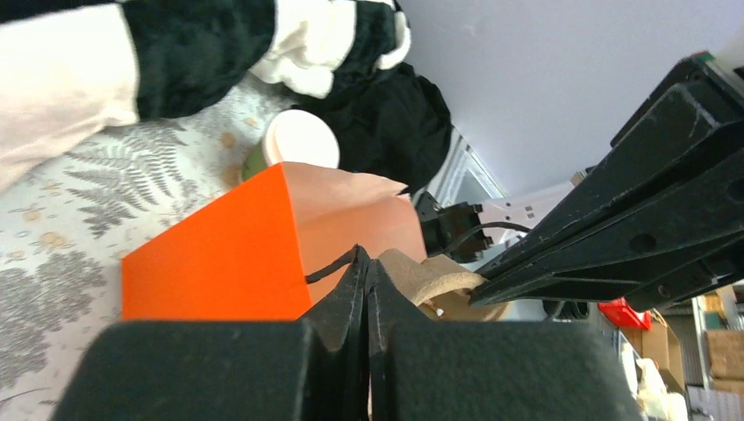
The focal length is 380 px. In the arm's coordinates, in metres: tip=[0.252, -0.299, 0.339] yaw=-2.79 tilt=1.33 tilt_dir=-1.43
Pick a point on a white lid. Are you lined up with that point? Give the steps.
White lid: at (298, 139)
Going straight down, the gripper lands at: (296, 284)
Gap right in the picture ~ 0.068 m
Gap up in the picture ~ 0.185 m
Picture right, in the arm's axes = (cos(yaw), sin(yaw)) = (cos(-2.79), sin(-2.79)) = (-0.939, -0.344)
Picture up, in the arm's axes = (-sin(yaw), cos(yaw)) = (0.344, -0.939)
Move = gap right * picture right + gap up * picture up = 0.068 * (-0.939, -0.344) + 0.185 * (0.344, -0.939) = (0.000, -0.197) m
Target = tip + move = (0.252, -0.299) + (0.000, -0.197) = (0.252, -0.496) m
Distance to move = sqrt(0.000**2 + (-0.197)**2) = 0.197 m
Lined up (within 0.02 m)? 0.197 >= 0.02, so no
